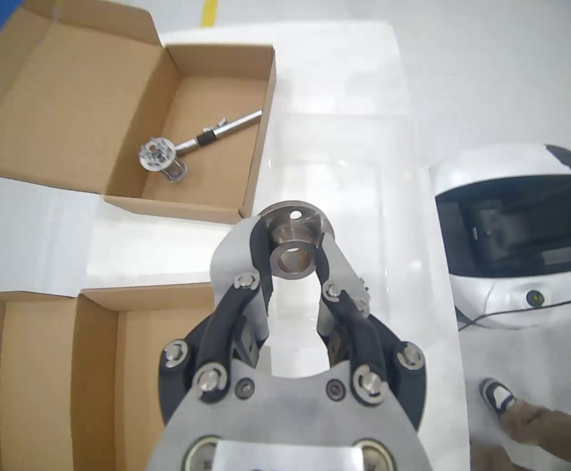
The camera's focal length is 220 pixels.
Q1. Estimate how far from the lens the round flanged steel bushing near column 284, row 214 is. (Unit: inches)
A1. 5.4

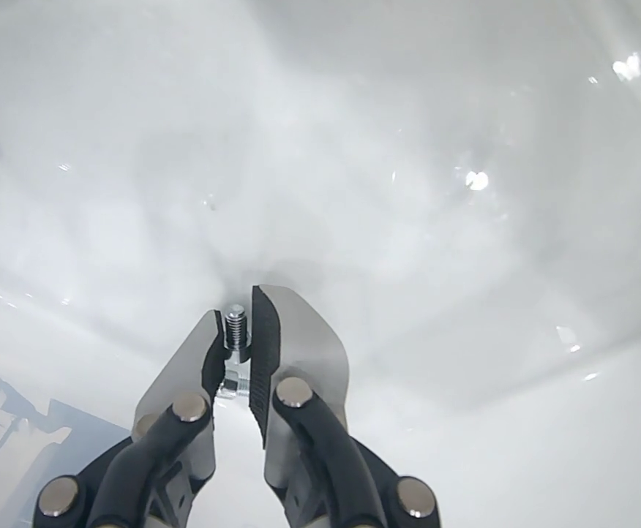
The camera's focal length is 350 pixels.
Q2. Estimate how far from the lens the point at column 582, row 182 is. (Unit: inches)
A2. 4.4

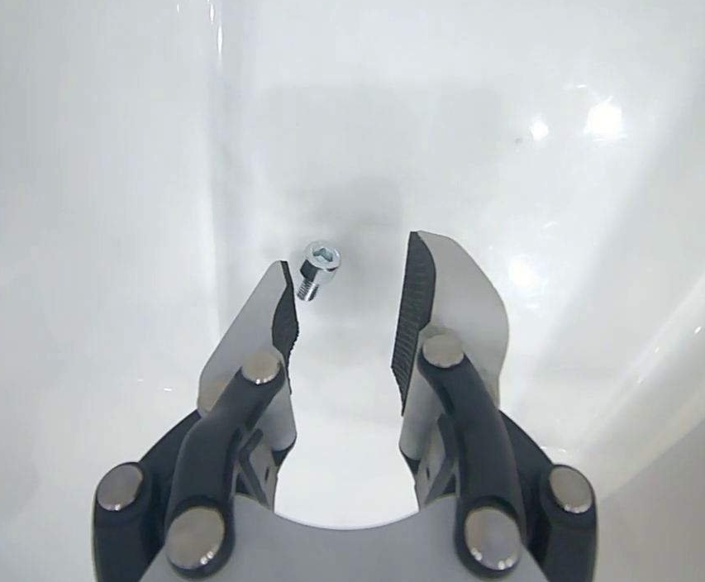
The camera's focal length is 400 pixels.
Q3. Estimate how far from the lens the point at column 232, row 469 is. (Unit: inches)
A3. 2.8

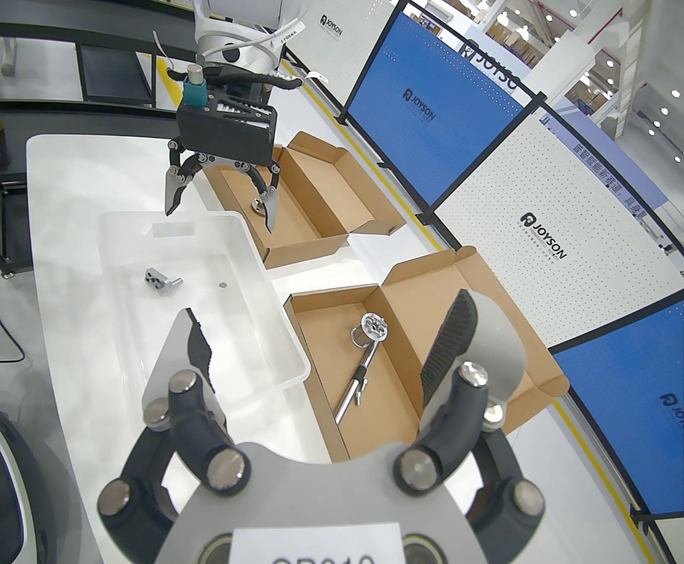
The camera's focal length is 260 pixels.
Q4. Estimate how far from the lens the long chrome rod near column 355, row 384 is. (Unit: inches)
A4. 17.1

